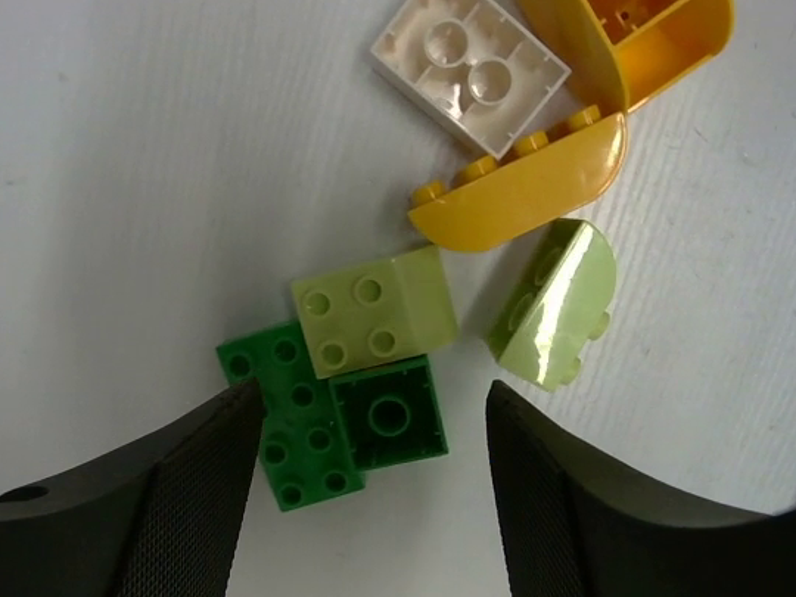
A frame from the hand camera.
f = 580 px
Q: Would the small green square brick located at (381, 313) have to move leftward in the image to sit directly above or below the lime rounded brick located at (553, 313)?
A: no
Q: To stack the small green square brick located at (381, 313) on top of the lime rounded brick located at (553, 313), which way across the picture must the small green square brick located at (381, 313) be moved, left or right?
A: right
